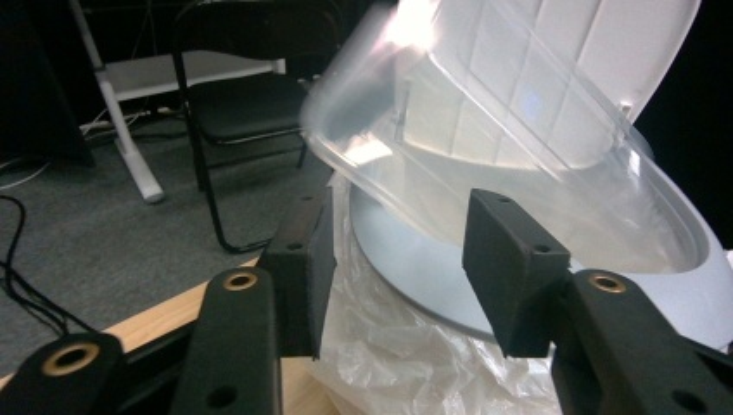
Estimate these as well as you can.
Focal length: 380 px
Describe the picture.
A black two-fingered gripper is in front of an open-lidded bin with a plastic liner, with a clear plastic container blurred at its opening and a black chair on the carpet behind.
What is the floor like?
The floor is covered in dark grey carpet, with some black cables lying on it.
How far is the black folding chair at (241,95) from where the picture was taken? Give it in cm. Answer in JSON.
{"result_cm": 119.1}
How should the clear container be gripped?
Gently by its rim, without crushing it.
